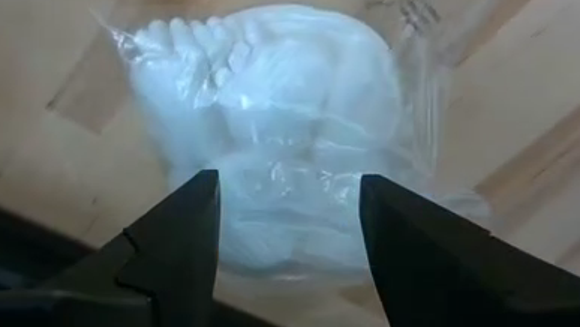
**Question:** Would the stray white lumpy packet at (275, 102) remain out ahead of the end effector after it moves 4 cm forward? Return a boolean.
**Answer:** false

